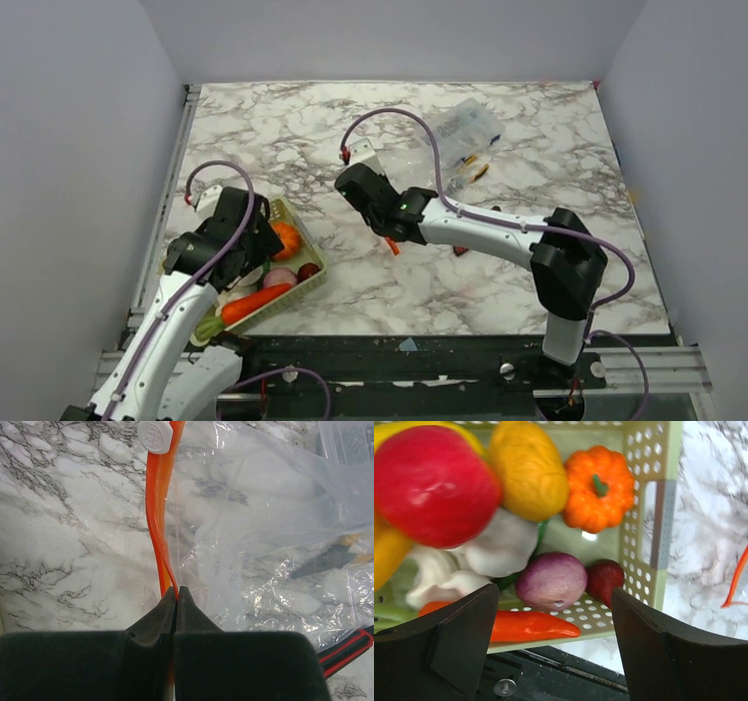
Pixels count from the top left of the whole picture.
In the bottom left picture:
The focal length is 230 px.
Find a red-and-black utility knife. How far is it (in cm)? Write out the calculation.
Pixel: (348, 645)
Edges: (342, 640), (354, 659)
Apparent size = √((354 - 342)² + (659 - 640)²) = 22 px
Physical size ≈ 2.8 cm
Depth = focal length × physical size / apparent size = 230 × 2.8 / 22 = 29.3 cm
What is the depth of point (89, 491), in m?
0.244
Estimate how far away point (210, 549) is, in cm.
27.1
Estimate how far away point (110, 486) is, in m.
0.249
